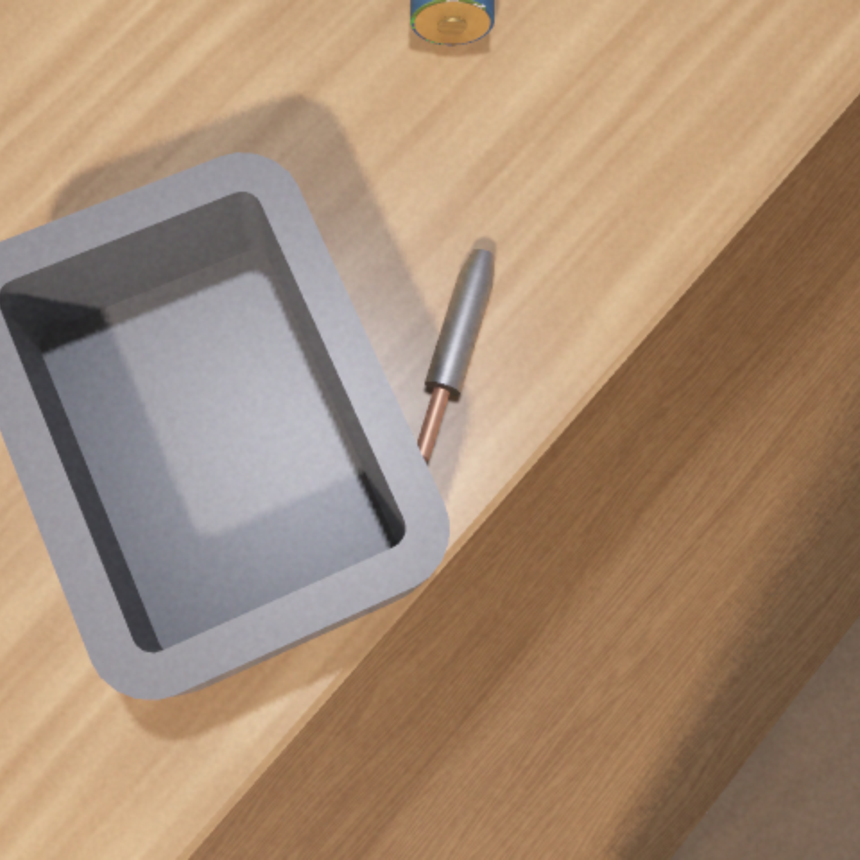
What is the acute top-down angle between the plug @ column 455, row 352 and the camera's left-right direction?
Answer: 73°
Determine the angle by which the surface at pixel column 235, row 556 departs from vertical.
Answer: 90°
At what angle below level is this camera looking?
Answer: 77°
